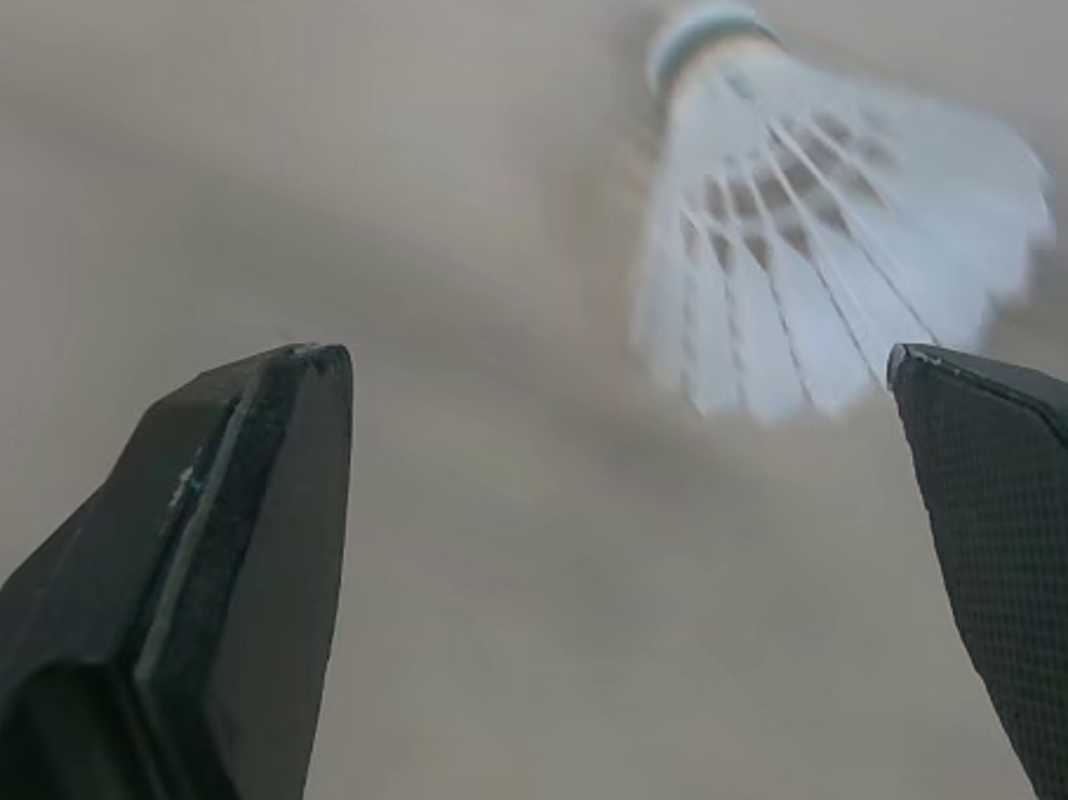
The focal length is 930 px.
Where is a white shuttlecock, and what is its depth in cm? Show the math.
Pixel: (840, 217)
Endpoints: (656, 178), (984, 328)
Apparent size = √((984 − 656)² + (328 − 178)²) = 361 px
Real size ≈ 6.4 cm
Distance = focal length × real size ÷ apparent size = 930 × 6.4 ÷ 361 = 16.5 cm
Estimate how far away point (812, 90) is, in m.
0.17
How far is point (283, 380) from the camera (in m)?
0.08
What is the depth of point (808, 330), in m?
0.15
